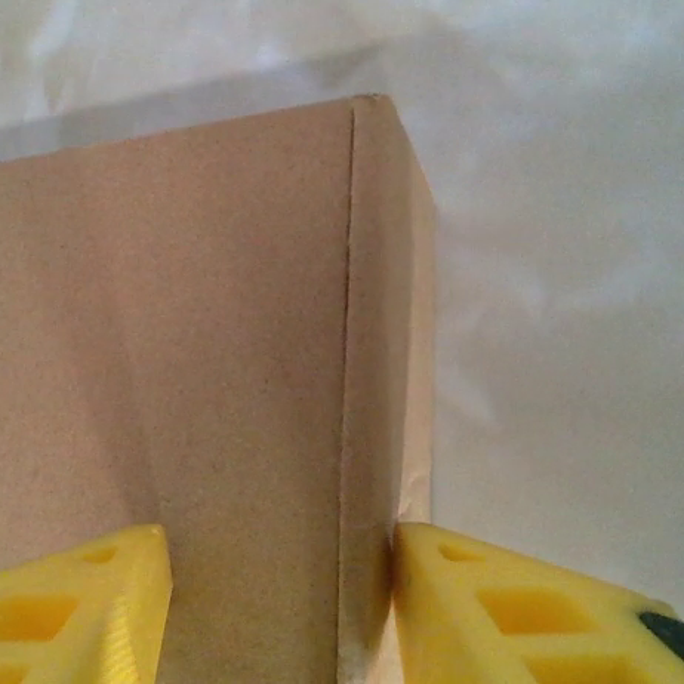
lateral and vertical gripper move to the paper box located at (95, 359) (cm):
left by 3.2, up by 2.3
